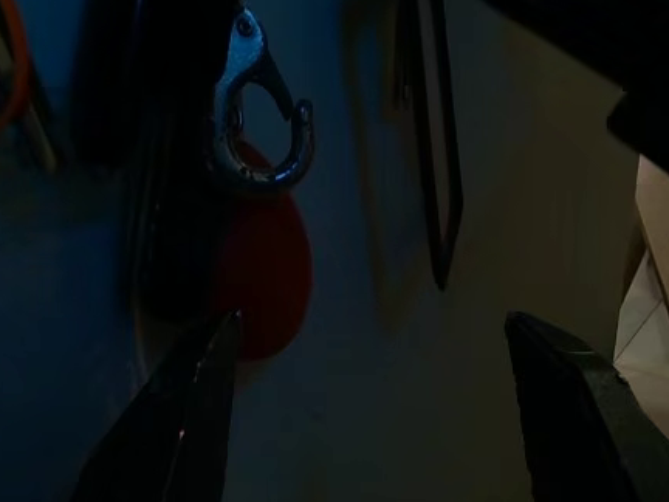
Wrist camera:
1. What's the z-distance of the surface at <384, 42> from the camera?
17.7 centimeters, roughly.
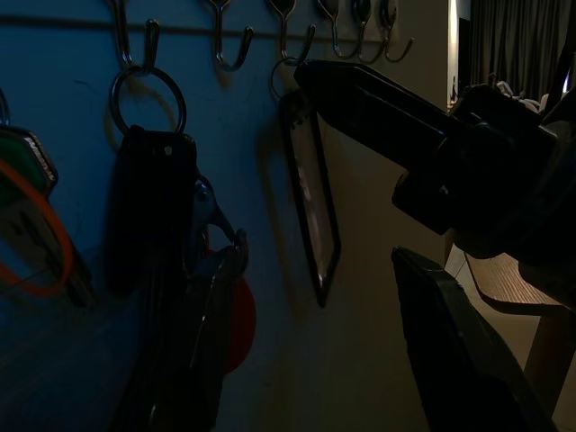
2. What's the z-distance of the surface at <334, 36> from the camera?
19.4 centimeters, roughly.
